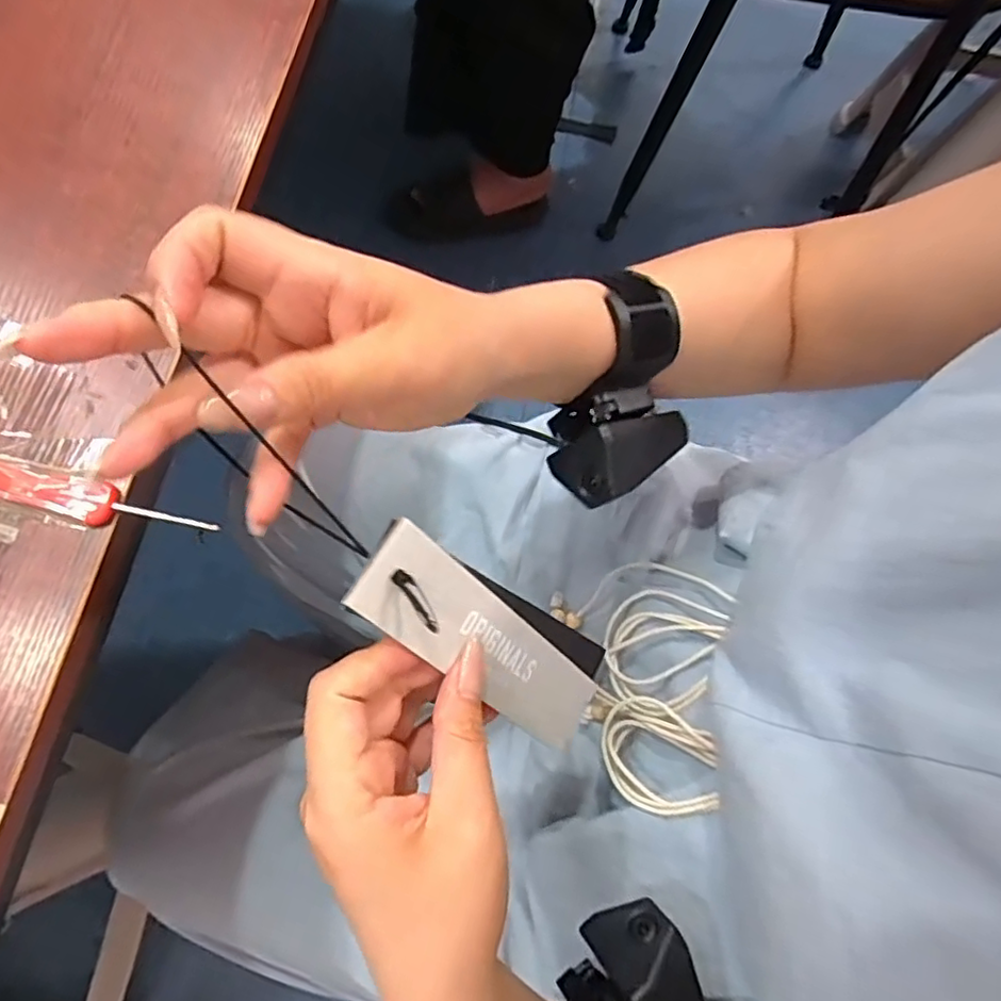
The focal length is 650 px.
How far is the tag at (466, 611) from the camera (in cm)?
22.8
